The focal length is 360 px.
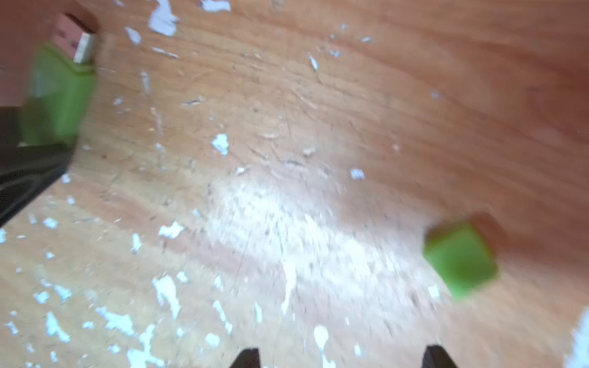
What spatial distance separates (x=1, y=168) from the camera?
4.97 inches

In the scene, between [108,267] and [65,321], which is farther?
[65,321]

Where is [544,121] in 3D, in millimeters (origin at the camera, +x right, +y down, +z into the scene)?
(70, -16, 90)

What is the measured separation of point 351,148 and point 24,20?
5.24 inches

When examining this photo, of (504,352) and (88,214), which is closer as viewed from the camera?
(504,352)

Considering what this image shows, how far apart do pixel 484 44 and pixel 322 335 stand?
0.113 metres

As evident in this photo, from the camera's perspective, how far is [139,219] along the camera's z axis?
0.159 m

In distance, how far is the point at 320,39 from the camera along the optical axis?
10.7 cm

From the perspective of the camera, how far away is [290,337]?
0.490 ft

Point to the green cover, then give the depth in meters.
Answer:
[462, 260], 0.105 meters

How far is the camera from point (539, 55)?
0.086 metres

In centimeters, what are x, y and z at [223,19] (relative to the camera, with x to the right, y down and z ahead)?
(-2.2, -5.0, 11.7)

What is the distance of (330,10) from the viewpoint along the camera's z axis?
0.103 metres

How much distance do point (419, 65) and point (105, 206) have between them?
0.138 meters

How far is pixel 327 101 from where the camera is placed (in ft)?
0.368

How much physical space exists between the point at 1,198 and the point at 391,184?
13.9cm

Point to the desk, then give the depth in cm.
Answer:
(559, 76), 8.5 cm

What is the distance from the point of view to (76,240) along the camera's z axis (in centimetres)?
17.7

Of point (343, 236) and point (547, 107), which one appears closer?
point (547, 107)
